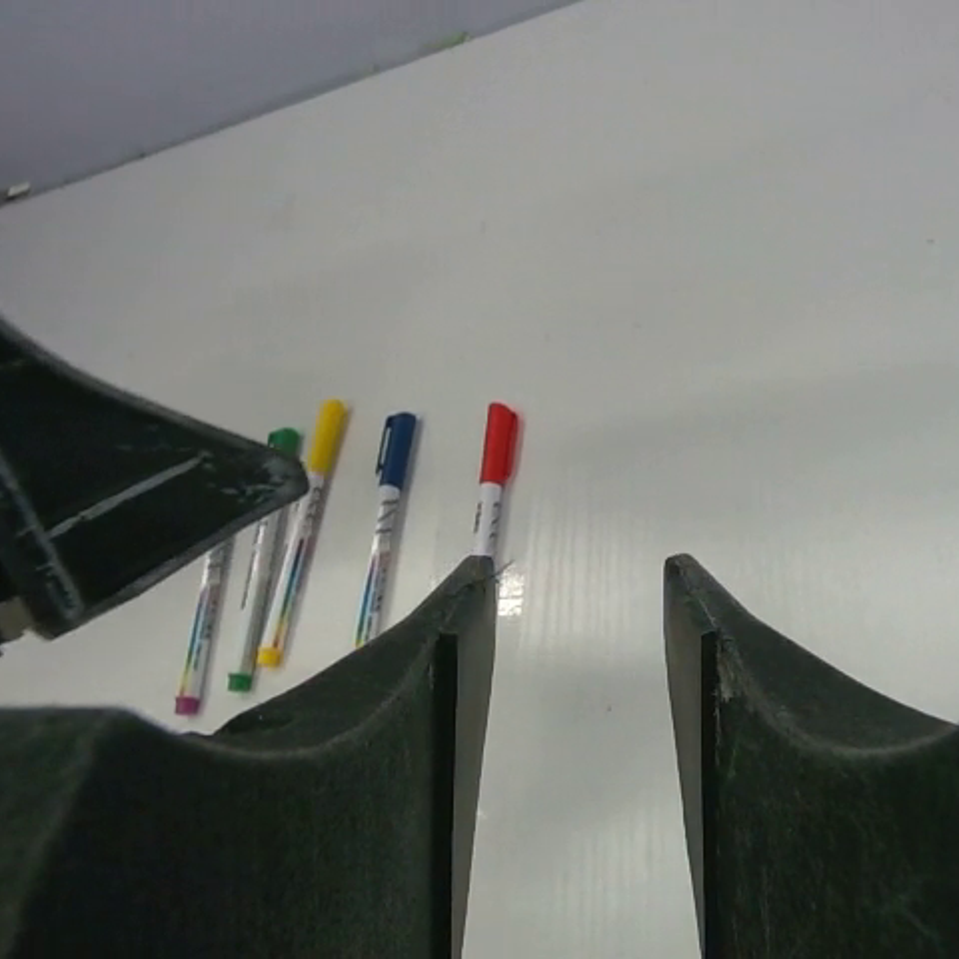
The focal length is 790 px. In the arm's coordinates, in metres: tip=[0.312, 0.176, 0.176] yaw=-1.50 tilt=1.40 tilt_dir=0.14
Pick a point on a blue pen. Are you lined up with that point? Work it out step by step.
Blue pen: at (400, 428)
Spot straight below the gripper: (758, 728)
Gap right in the image ≈ -0.158 m
Gap up in the image ≈ 0.157 m
Image right, in the arm's axes = (cos(yaw), sin(yaw)) = (cos(-1.50), sin(-1.50)) = (0.071, -0.997)
Image up, in the arm's axes = (-sin(yaw), cos(yaw)) = (0.997, 0.071)
Move = gap right * image right + gap up * image up = -0.158 * (0.071, -0.997) + 0.157 * (0.997, 0.071) = (0.145, 0.169) m
Target = tip + move = (0.312, 0.176) + (0.145, 0.169) = (0.457, 0.345) m
Length of the move = sqrt(0.145^2 + 0.169^2) = 0.223 m
Lined up (within 0.02 m)? 0.223 >= 0.02, so no
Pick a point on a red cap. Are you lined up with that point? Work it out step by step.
Red cap: at (502, 420)
Spot straight below the gripper: (758, 728)
Gap right in the image ≈ -0.102 m
Gap up in the image ≈ 0.148 m
Image right, in the arm's axes = (cos(yaw), sin(yaw)) = (cos(-1.50), sin(-1.50)) = (0.071, -0.997)
Image up, in the arm's axes = (-sin(yaw), cos(yaw)) = (0.997, 0.071)
Move = gap right * image right + gap up * image up = -0.102 * (0.071, -0.997) + 0.148 * (0.997, 0.071) = (0.140, 0.112) m
Target = tip + move = (0.312, 0.176) + (0.140, 0.112) = (0.452, 0.288) m
Length of the move = sqrt(0.140^2 + 0.112^2) = 0.179 m
Lined up (within 0.02 m)? 0.179 >= 0.02, so no
